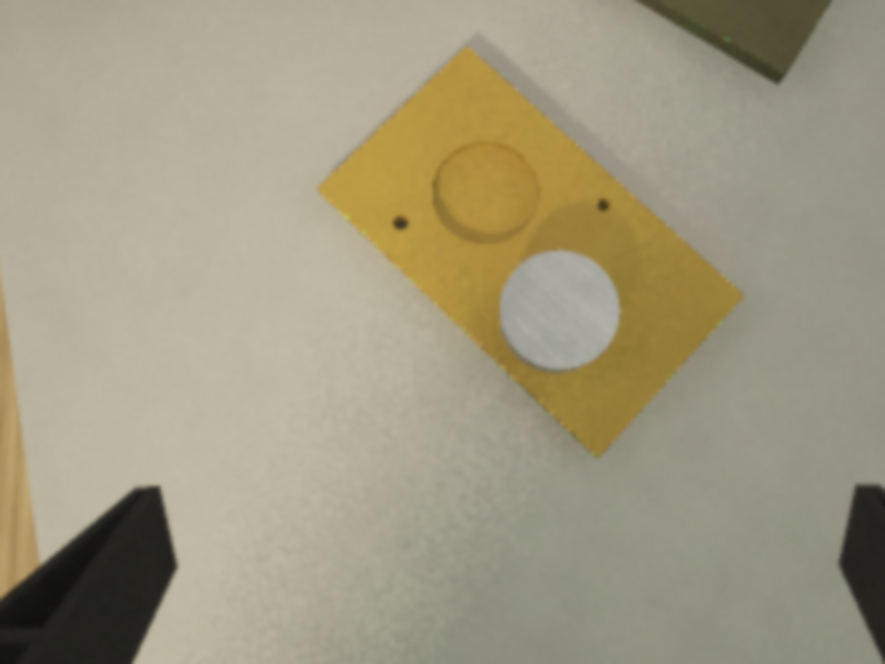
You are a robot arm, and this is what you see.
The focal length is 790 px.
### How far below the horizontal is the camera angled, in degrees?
About 83 deg

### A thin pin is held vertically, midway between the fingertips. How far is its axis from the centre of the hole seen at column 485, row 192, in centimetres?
About 8.9 cm

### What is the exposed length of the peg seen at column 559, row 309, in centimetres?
About 1.9 cm

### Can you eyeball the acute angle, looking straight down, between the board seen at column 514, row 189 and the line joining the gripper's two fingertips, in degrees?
About 44 deg

